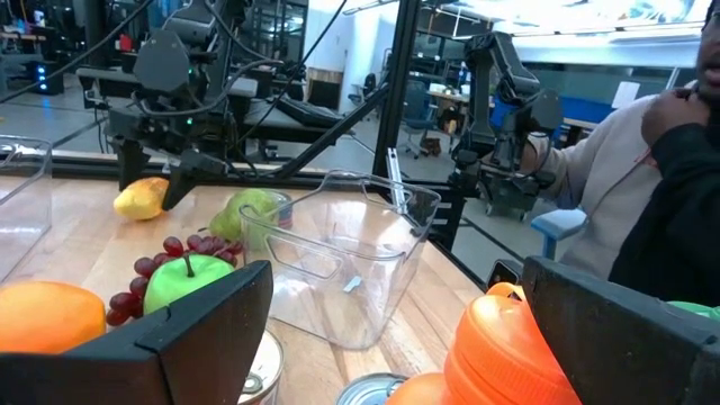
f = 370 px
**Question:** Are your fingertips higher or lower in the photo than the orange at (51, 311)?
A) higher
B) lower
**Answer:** A

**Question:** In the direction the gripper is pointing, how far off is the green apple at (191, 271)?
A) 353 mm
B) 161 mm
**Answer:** B

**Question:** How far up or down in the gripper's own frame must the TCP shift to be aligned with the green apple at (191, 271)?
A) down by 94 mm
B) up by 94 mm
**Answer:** A

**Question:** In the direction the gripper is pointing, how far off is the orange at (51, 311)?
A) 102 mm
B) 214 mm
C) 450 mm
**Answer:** A

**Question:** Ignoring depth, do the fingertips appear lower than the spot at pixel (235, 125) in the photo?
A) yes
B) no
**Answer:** A

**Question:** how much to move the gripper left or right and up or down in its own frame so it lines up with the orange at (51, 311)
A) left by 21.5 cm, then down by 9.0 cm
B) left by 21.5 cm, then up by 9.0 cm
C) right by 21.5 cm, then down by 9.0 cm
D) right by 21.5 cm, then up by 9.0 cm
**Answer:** A

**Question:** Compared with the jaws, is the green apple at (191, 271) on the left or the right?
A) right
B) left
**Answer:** B

